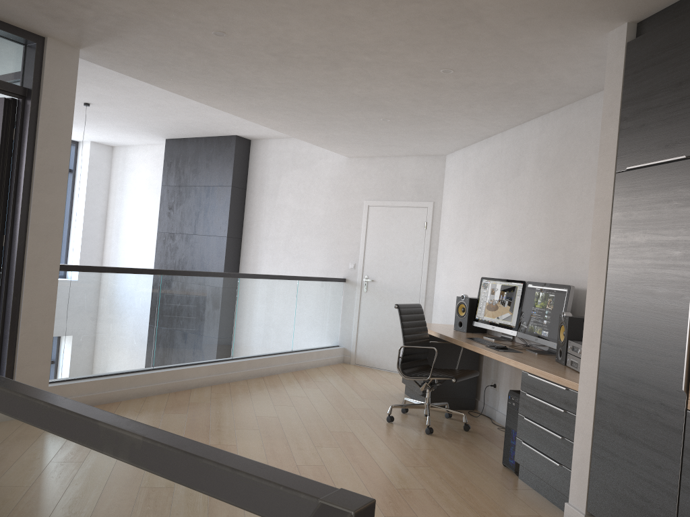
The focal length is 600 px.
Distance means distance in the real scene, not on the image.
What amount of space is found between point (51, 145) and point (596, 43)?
3.68 m

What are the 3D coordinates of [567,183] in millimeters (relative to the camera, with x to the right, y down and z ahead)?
(1723, -581, 4624)

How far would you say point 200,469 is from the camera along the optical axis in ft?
2.81

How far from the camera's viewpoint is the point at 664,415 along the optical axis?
267 cm

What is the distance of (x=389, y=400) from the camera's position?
5.85m

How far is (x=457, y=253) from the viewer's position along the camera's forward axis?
6.58 meters

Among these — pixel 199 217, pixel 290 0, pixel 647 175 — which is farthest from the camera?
pixel 199 217

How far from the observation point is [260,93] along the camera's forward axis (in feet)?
17.0

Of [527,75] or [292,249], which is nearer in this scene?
[527,75]

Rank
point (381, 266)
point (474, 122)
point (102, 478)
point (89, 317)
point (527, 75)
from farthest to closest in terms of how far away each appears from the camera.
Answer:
point (381, 266), point (474, 122), point (89, 317), point (527, 75), point (102, 478)

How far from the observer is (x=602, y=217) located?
3.21 m

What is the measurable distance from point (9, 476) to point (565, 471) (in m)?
2.98

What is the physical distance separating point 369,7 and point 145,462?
2.92m

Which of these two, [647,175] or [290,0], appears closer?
[647,175]

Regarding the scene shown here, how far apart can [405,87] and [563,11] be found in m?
1.69

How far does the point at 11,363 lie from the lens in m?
4.18

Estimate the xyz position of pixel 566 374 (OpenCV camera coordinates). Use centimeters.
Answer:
(133, 70, 359)

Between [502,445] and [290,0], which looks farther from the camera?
[502,445]

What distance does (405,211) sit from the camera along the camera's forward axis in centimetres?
743

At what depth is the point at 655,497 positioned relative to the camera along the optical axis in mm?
2673

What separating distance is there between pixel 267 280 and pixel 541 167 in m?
3.09

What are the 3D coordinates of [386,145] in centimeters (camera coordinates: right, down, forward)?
(48, -131, 693)

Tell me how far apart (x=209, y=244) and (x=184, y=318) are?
3312 millimetres
